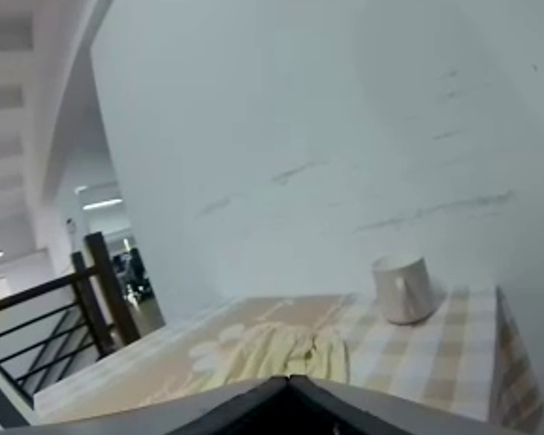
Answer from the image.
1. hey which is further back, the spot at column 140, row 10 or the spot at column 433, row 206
The spot at column 140, row 10.
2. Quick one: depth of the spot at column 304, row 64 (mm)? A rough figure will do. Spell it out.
Five hundred forty-two millimetres.
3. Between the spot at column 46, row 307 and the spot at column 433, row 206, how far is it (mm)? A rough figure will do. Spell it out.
Three thousand three hundred millimetres.
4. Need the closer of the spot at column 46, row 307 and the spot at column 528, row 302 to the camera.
The spot at column 528, row 302.
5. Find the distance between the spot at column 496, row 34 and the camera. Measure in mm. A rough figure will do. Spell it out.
Three hundred sixteen millimetres.
